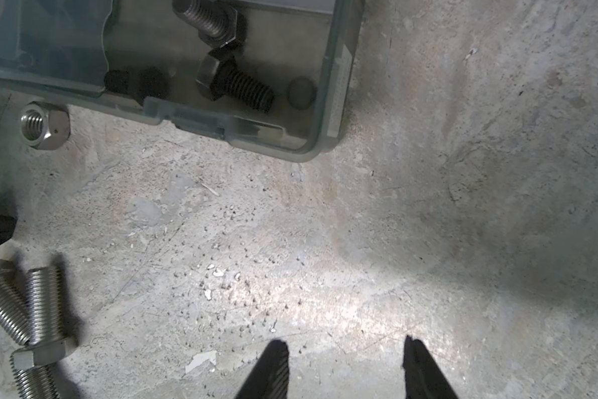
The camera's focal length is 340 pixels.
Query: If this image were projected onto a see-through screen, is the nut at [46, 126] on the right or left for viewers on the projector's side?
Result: left
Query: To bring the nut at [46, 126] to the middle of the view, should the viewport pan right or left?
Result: left
